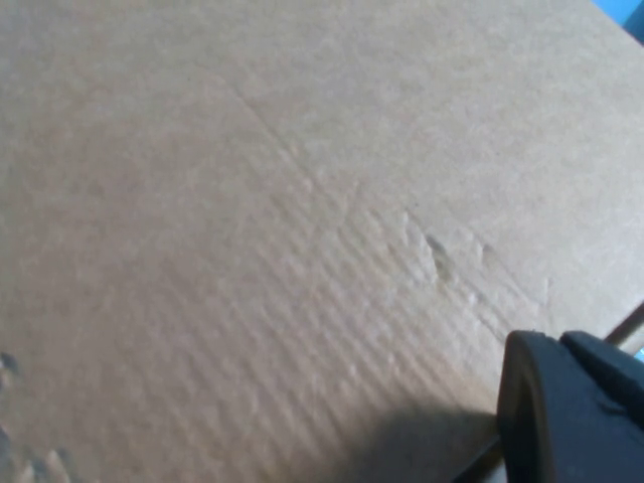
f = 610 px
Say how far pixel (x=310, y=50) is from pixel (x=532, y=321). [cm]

8.7

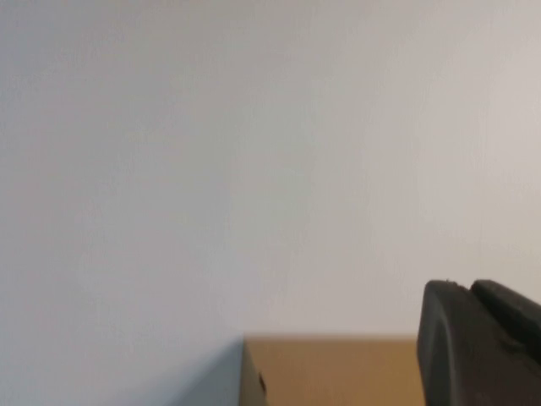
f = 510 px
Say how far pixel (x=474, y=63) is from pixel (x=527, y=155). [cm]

10.7

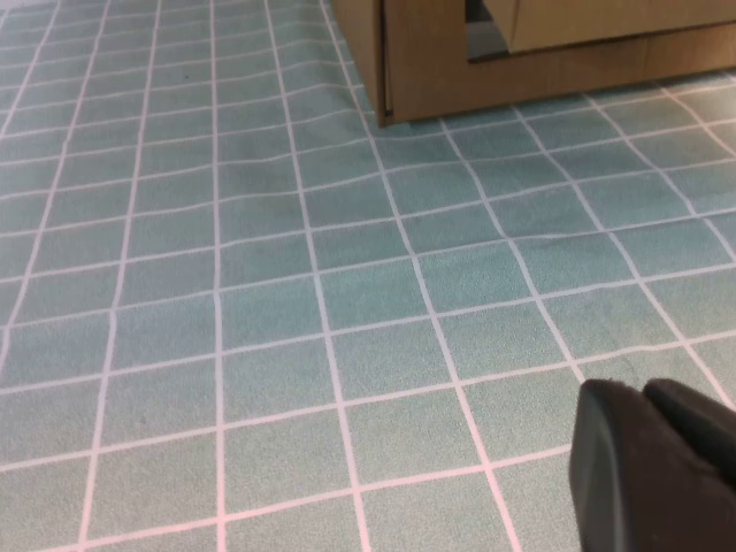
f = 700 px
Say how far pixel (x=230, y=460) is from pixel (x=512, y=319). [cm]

13.3

